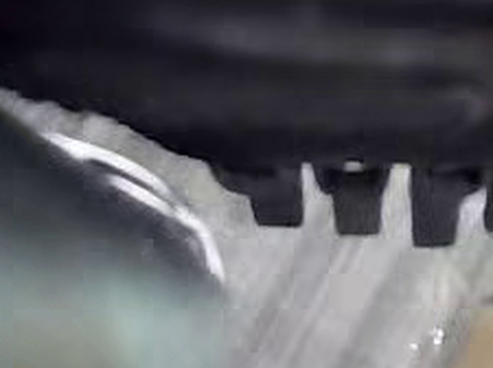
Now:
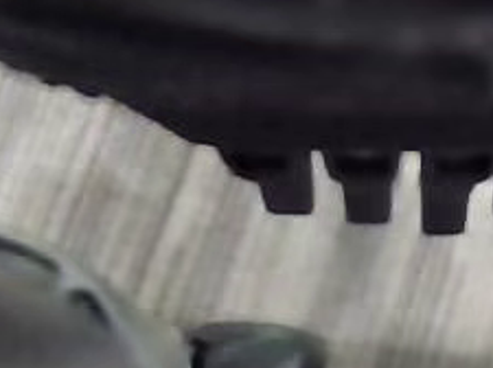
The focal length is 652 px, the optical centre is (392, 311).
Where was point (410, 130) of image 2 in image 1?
on the gripper
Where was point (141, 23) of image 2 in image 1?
on the gripper
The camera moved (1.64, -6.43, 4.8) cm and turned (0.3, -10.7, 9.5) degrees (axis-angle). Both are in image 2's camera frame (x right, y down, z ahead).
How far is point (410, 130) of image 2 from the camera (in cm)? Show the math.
Match in image 1: it moves with the camera, so can't triangulate
Depth ≈ 5.4 cm
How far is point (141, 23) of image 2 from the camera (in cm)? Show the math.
Match in image 1: it moves with the camera, so can't triangulate
Depth ≈ 4.6 cm
